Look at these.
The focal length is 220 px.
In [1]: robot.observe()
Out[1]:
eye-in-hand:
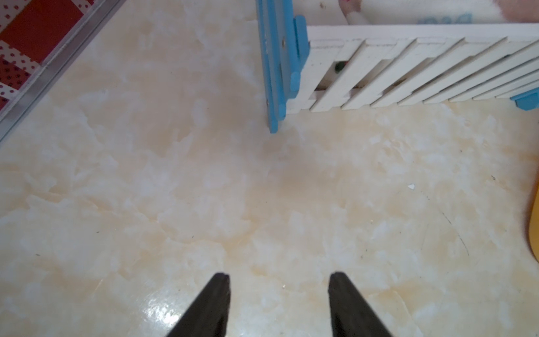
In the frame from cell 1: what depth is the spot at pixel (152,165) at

19.4 centimeters

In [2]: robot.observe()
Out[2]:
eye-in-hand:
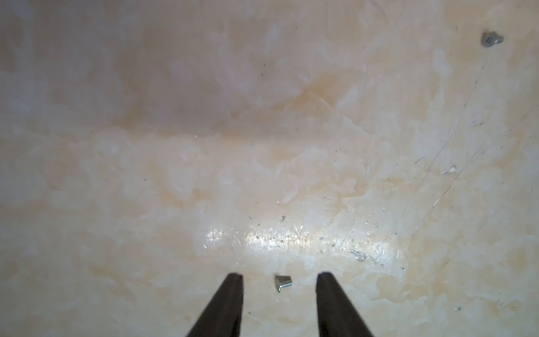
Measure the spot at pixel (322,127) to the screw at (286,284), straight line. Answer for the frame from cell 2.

14.5 centimeters

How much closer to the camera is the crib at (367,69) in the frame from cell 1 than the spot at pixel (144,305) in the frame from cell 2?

7.8 centimeters

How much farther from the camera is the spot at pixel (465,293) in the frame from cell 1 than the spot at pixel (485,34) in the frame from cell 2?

2.8 centimeters

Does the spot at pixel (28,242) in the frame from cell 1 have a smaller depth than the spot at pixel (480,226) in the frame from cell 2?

yes

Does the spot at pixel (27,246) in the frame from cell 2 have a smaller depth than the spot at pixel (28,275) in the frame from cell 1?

no

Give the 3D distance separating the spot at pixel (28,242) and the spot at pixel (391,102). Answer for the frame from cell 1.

32.6 centimeters

